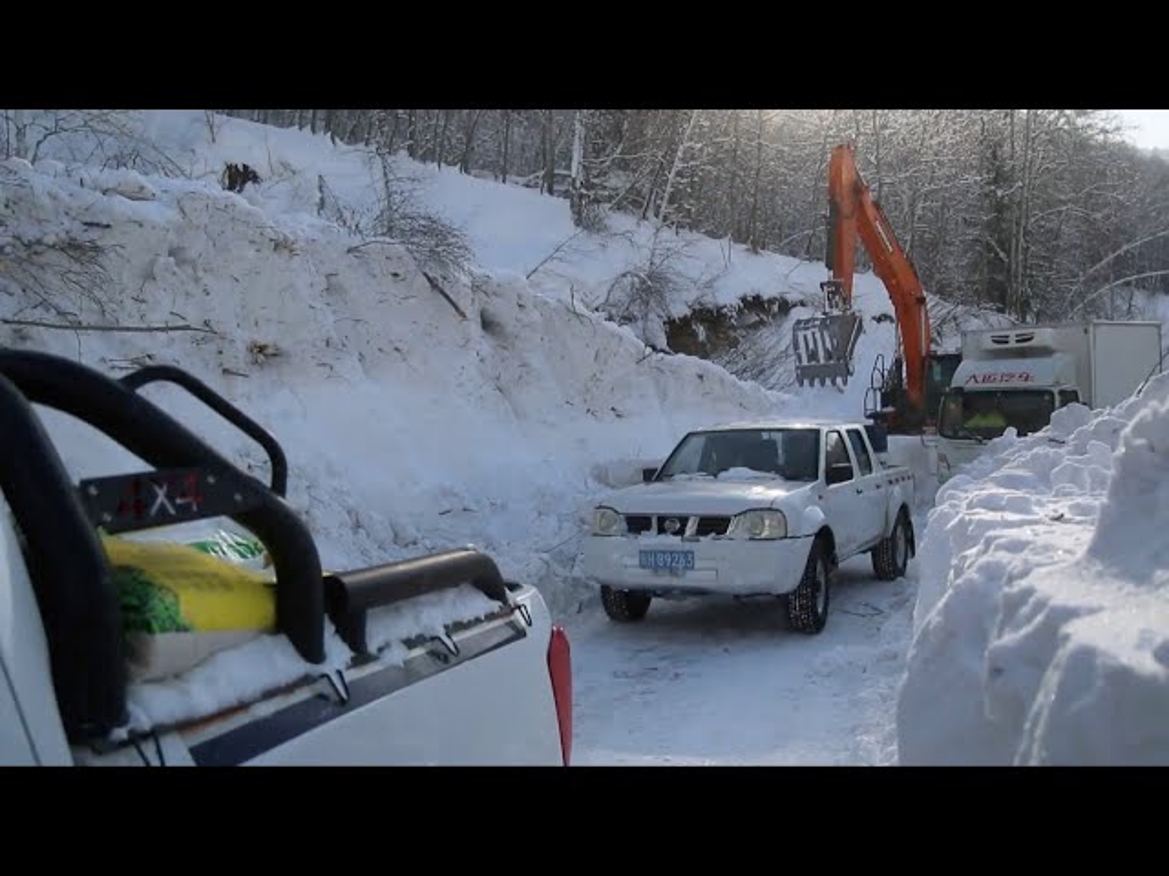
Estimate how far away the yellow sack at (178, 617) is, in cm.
202.7
